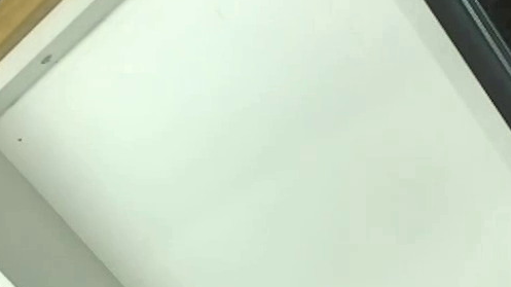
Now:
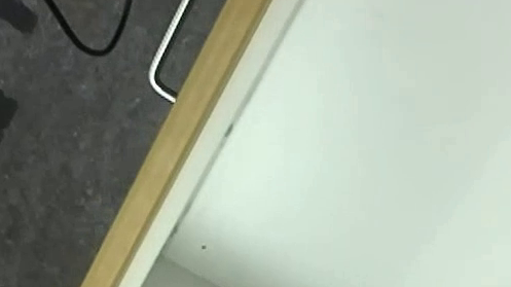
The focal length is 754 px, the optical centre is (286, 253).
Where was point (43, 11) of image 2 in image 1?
out of view
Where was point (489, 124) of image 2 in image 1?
[284, 145]
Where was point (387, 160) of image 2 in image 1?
[192, 136]
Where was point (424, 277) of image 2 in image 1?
[197, 243]
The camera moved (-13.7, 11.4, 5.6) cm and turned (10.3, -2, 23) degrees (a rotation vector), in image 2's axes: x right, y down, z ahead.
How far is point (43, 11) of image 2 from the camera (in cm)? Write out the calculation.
In image 1: out of view, so can't triangulate
Depth by eye ≈ 119.6 cm
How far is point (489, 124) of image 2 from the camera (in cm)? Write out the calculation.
In image 1: (284, 145)
Lens distortion: small
Corrected for the turn = (284, 145) rotated by (-10.3, 2, -23) degrees = (295, 282)
Disparity in x = 295 - 489 = -194 px
Pixels from centre = 295 - 286 = 9 px
Depth = (focal length * move right - pixels from centre * move ahead) / disparity = (754 * (-13.7) - 9 * 5.6) / (-194) = (-10329.8 - 50.4) / (-194) = -10380.2 / (-194) = 53.5 cm
